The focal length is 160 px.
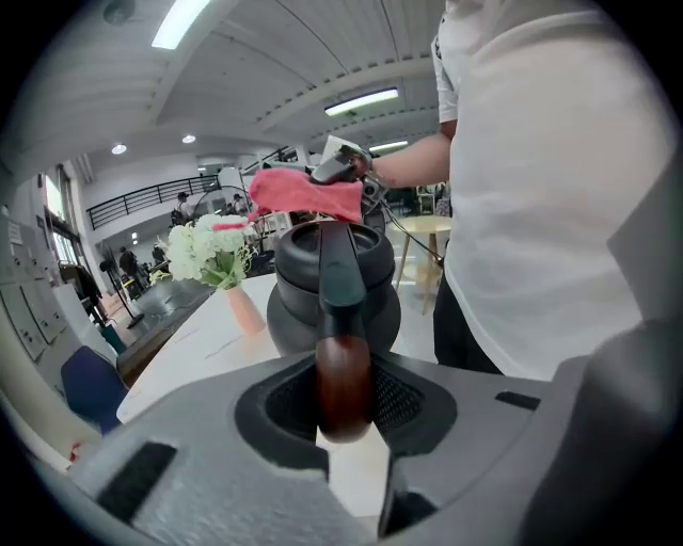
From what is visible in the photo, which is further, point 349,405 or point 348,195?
point 348,195

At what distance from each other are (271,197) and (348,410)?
0.653 ft

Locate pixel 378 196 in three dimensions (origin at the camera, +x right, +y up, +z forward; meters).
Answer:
(0.069, 0.139, 0.279)

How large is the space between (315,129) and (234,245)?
4526 millimetres

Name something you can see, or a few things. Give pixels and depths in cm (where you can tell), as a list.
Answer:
- kettle lid (333, 249)
- cloth (304, 195): 16.8 cm

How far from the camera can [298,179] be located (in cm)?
17.6

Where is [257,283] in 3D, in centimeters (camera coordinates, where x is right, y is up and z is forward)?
(-35.9, -5.0, 64.4)

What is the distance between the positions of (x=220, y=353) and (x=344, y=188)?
17.12 inches

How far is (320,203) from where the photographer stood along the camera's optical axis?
0.555 feet

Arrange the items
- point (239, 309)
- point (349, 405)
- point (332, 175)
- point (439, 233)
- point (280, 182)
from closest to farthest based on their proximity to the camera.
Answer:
point (349, 405)
point (280, 182)
point (332, 175)
point (239, 309)
point (439, 233)

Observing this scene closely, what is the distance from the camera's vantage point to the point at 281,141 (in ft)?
9.62

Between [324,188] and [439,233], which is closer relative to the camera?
[324,188]

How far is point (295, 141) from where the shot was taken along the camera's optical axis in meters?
3.26

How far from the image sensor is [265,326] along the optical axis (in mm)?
378

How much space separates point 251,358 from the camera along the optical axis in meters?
0.29

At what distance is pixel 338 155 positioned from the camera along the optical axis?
0.733 feet

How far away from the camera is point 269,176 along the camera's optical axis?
0.553 ft

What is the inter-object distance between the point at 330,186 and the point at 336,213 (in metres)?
0.05
